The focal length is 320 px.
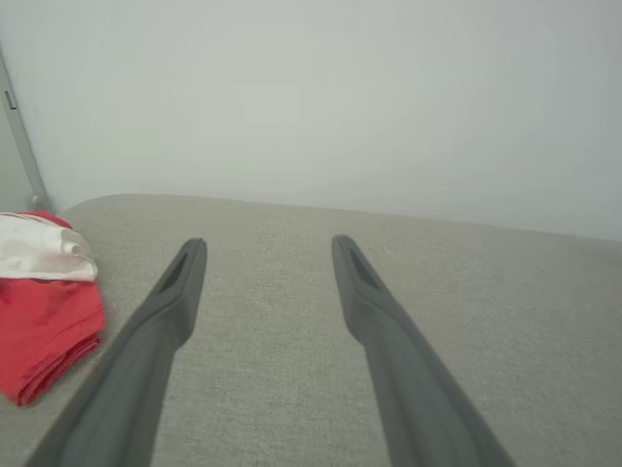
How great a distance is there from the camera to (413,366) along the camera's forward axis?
0.210 ft

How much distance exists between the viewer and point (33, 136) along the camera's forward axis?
630mm

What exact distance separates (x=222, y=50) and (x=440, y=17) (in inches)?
14.63

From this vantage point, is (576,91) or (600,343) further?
(576,91)

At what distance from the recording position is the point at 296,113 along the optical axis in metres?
0.59

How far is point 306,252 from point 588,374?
26.3 cm

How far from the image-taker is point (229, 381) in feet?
0.72

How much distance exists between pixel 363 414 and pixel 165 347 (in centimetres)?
18.1

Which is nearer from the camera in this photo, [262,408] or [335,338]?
[262,408]

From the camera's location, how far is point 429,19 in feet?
1.69

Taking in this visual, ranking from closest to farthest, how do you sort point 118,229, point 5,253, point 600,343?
point 5,253, point 600,343, point 118,229

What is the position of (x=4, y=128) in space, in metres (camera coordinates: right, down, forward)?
(-0.633, -0.217, 0.574)

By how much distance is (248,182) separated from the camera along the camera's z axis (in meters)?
0.66

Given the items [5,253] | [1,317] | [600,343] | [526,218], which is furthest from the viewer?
[526,218]

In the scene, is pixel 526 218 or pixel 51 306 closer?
pixel 51 306

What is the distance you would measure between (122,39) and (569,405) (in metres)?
0.78

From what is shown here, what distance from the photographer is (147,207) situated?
44.0cm

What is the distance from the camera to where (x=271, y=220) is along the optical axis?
0.43 meters

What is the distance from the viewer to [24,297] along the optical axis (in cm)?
21.8

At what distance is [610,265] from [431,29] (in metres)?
0.43

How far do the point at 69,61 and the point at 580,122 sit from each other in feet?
3.18

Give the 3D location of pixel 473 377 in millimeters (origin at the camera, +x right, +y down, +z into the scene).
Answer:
(119, 106, 243)

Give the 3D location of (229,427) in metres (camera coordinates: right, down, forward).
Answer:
(-0.051, 0.122, 0.196)
